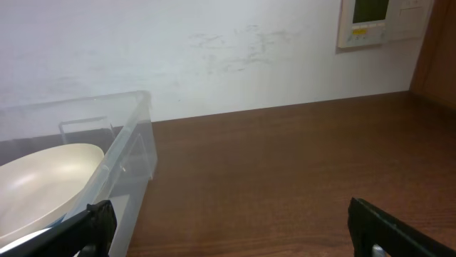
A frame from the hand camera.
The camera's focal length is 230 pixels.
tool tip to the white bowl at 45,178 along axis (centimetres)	23.7
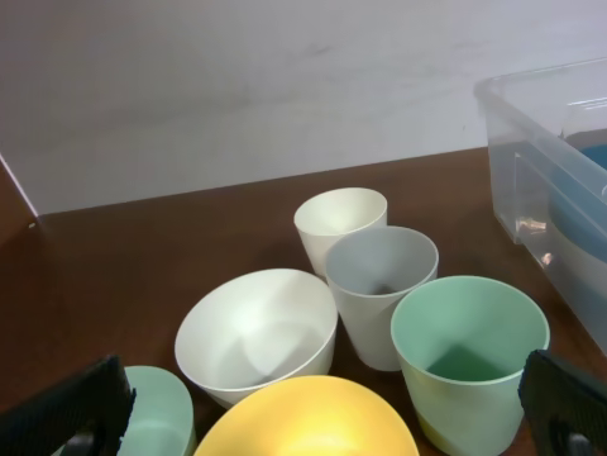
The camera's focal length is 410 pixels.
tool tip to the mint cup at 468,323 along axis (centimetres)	13.2
